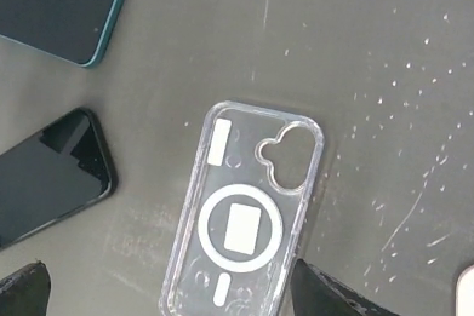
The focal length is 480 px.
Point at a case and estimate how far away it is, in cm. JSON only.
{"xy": [243, 222], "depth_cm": 30.4}
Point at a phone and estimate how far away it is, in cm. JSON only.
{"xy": [56, 5], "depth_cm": 35.7}
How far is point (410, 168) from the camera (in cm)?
26.3
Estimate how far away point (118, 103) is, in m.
0.344
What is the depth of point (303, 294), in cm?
13.5
